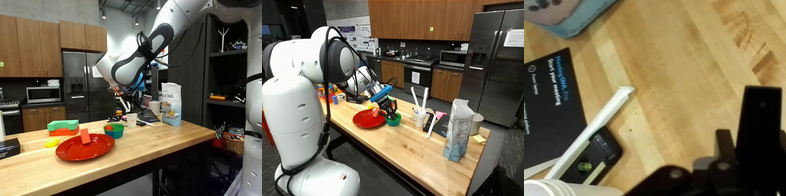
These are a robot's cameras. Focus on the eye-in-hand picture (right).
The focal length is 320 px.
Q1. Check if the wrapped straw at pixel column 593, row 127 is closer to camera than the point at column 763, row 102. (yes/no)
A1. no

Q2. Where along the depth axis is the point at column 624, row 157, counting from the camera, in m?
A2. 0.390 m or so.

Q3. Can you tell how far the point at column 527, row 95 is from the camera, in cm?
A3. Close to 47.2 cm.

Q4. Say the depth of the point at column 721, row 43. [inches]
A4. Roughly 13.8 in from the viewpoint.

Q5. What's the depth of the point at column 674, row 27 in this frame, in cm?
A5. That's 39.1 cm.

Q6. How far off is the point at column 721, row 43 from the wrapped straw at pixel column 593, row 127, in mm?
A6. Straight line: 183 mm.

